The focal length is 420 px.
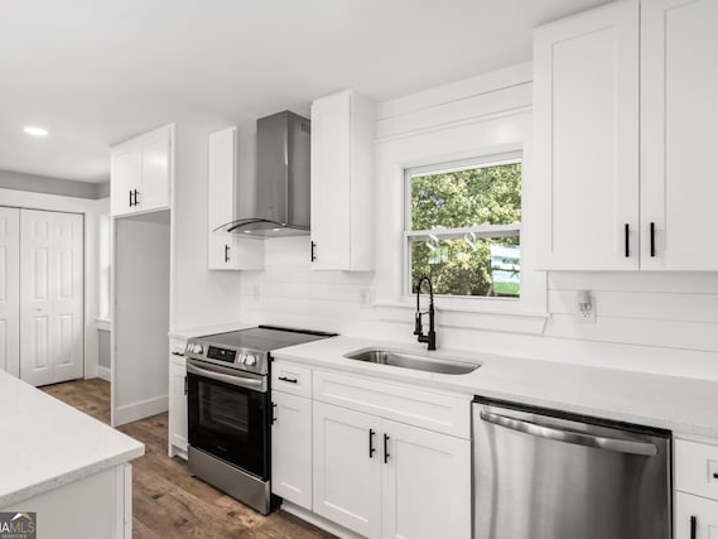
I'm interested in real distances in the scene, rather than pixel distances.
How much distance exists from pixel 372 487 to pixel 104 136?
135 inches

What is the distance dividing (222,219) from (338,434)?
197 cm

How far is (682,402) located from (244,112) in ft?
9.65

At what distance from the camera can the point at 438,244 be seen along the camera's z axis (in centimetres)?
266

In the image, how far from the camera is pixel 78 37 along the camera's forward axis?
200 cm

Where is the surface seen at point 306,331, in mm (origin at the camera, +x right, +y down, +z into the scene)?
(-389, 454, 3091)

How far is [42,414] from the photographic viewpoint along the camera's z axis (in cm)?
137

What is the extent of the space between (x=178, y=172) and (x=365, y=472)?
2.51 m

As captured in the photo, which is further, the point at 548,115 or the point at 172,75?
the point at 172,75

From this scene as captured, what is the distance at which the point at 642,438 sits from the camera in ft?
4.46

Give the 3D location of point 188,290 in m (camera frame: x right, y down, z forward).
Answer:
(-1.34, 0.17, 3.31)

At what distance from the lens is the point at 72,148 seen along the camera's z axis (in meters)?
3.85

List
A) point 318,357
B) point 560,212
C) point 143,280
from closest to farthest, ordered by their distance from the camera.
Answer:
point 560,212 → point 318,357 → point 143,280

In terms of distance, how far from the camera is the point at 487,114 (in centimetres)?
236

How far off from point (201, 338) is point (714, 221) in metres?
2.71

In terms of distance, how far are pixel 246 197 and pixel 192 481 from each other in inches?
80.6

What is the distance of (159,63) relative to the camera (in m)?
2.27

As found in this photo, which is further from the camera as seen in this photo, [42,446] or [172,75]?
[172,75]

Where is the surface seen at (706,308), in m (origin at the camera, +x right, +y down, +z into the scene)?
(1.47, 0.17, 1.78)

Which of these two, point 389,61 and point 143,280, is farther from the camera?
point 143,280

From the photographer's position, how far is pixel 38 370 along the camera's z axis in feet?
16.1

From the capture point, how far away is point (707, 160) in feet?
5.01

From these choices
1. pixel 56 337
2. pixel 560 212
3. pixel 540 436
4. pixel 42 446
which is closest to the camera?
pixel 42 446
